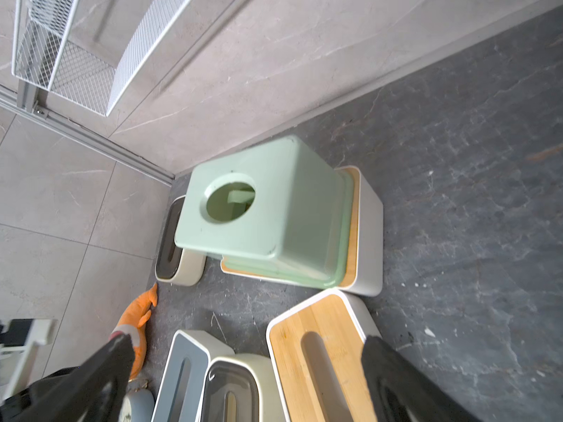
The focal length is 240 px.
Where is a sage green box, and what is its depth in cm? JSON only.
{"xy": [269, 201], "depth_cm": 20.6}
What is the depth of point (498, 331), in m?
0.22
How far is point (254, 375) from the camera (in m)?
0.31
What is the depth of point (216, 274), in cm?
52.4
